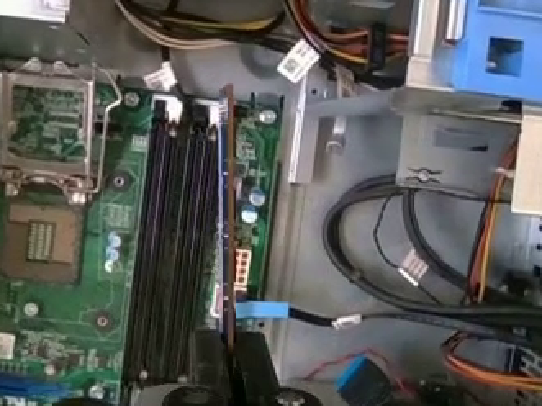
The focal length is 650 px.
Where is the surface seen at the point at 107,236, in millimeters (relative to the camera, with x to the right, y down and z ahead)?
(-86, 18, 335)

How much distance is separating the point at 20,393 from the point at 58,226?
0.089 metres

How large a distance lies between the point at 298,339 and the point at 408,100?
0.632 ft

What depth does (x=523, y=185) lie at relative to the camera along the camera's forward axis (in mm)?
211

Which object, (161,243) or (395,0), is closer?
(395,0)

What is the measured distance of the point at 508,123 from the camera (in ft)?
1.036

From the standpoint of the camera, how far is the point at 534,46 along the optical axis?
197mm

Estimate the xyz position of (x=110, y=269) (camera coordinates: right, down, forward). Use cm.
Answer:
(-8.5, 3.5, 33.8)

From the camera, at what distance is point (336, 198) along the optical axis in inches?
14.43

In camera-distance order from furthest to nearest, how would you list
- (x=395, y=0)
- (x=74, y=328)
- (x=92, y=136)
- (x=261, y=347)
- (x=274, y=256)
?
1. (x=274, y=256)
2. (x=74, y=328)
3. (x=92, y=136)
4. (x=395, y=0)
5. (x=261, y=347)

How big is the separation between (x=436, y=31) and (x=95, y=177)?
0.194 meters

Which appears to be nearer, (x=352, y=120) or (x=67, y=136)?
(x=67, y=136)

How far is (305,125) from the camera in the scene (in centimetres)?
34.9

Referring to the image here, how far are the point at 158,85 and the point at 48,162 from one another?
0.230ft

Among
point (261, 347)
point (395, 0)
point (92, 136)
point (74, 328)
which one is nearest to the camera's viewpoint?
point (261, 347)

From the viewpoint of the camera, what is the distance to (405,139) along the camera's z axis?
0.310m

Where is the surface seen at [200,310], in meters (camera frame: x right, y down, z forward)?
(-0.038, 0.056, 0.345)

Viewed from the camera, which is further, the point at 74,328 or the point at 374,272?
the point at 374,272

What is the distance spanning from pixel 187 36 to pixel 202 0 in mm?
23

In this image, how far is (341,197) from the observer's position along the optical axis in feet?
1.190

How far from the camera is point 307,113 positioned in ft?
1.140

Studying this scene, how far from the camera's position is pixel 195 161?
332 millimetres

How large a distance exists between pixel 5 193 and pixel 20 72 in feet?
0.218
